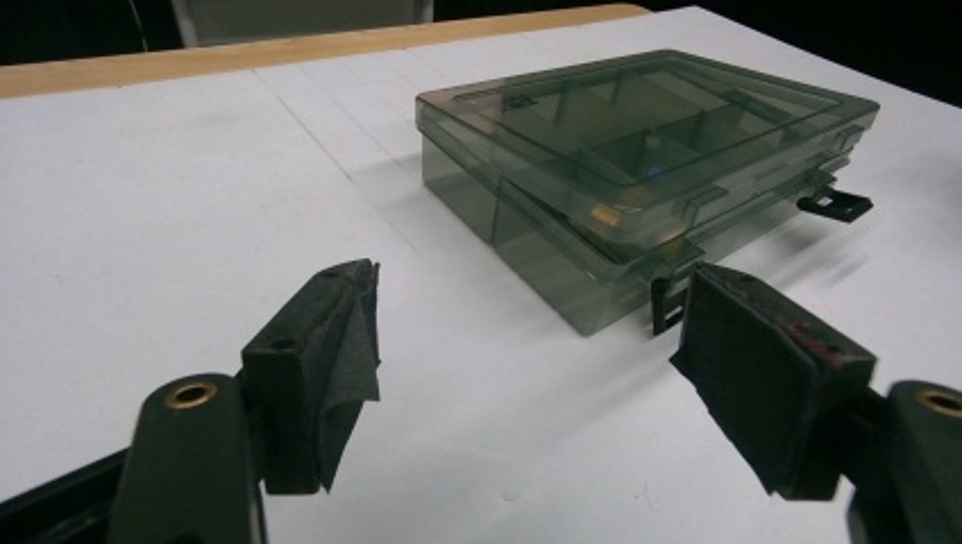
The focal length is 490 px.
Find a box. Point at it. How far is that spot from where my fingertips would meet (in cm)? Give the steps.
Where the fingertips would meet: at (523, 305), depth ≈ 11.4 cm
Box: at (588, 207), depth ≈ 17.2 cm
Forward = object depth - fingertip depth = 17.2 - 11.4 = 5.8 cm
Right of the fingertips ≈ 2.8 cm
Down from the fingertips ≈ -3.0 cm
Total distance = √(forward² + right² + down²) = √(5.8² + 2.8² + (-3.0)²) = 7.1 cm
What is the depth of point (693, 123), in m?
0.273
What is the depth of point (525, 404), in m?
0.173
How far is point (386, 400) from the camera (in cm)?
16.8
